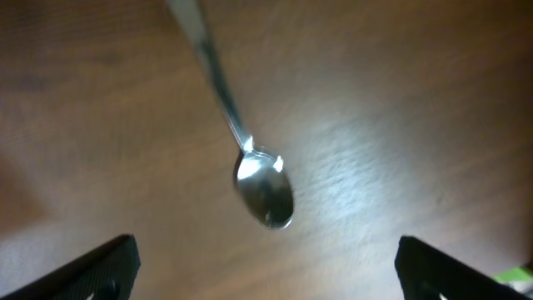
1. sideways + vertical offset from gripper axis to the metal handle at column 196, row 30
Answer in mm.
left by 45 millimetres, up by 69 millimetres
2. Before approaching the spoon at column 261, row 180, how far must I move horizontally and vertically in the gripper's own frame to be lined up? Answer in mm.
left by 2 millimetres, down by 43 millimetres
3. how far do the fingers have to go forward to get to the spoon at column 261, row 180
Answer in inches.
about 4.6 inches
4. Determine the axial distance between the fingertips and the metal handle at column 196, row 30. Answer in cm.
about 12.1 centimetres
